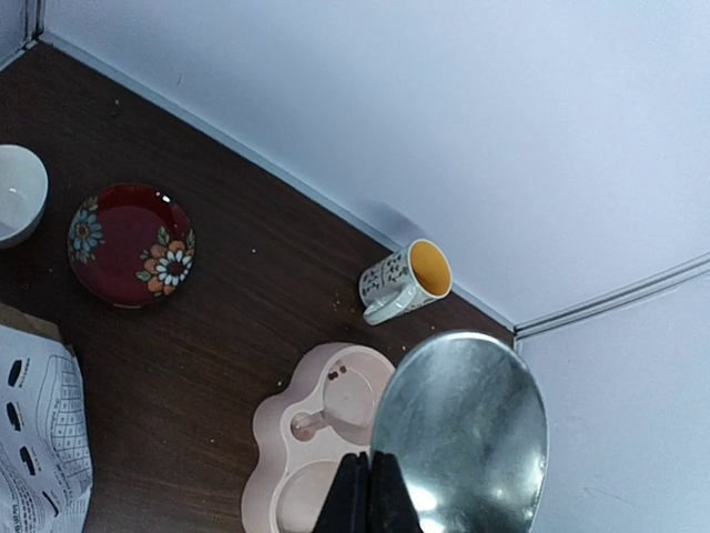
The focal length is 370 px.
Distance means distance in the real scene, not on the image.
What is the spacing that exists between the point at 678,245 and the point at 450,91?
528 millimetres

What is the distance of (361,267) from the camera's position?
23.74 inches

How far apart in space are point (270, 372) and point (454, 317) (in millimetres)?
394

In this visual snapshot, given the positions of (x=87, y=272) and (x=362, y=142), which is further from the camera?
(x=362, y=142)

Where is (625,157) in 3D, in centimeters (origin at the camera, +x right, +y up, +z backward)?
(37.9, 17.5, -43.5)

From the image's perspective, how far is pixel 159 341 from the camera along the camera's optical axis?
0.374m

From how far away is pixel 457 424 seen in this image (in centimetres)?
12.3

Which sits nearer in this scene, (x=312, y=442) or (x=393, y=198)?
(x=312, y=442)

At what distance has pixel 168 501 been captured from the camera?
0.313m

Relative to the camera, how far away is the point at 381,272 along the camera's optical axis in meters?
0.535

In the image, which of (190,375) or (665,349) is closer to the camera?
(190,375)

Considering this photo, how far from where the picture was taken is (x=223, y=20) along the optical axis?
37.8 cm

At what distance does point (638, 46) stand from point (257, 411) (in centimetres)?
63.8

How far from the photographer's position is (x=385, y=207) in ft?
2.041

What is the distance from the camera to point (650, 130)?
38.6 centimetres

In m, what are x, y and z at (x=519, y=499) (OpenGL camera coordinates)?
(0.060, -0.085, -0.118)

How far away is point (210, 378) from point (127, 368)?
0.098 meters
